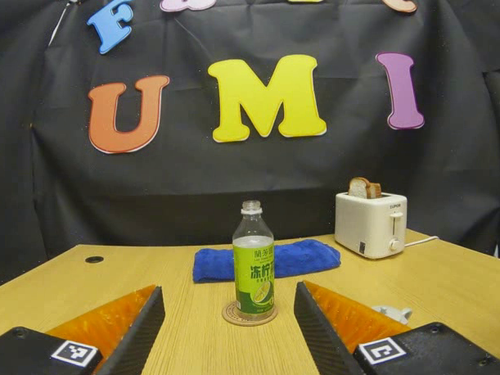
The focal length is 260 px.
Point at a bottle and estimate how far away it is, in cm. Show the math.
Location: (252, 264)
Edges: (233, 260), (273, 260)
Apparent size = 273 - 233 = 40 px
Actual size ≈ 5.4 cm
Distance = focal length × actual size / apparent size = 260 × 5.4 / 40 = 35.1 cm
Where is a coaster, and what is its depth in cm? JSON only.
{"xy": [236, 317], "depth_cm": 32.8}
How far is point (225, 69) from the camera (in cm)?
71.1
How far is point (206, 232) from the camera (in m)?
0.738
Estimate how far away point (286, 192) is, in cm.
71.3
